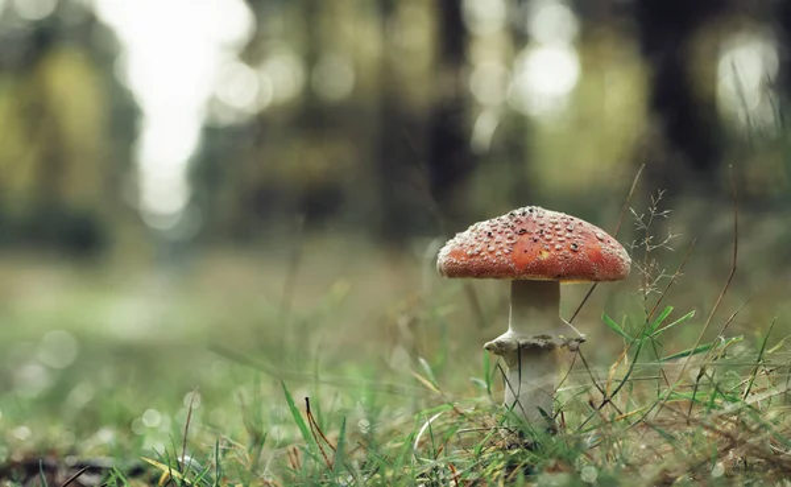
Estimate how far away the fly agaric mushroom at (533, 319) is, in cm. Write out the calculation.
Edges: (597, 226), (504, 404)
Actual size ≈ 9.9 cm
Size in pixels = √((597 - 504)² + (404 - 226)²) = 201 px
Focal length ≈ 1260 px
Depth = focal length × actual size / size in pixels = 1260 × 9.9 / 201 = 62.1 cm
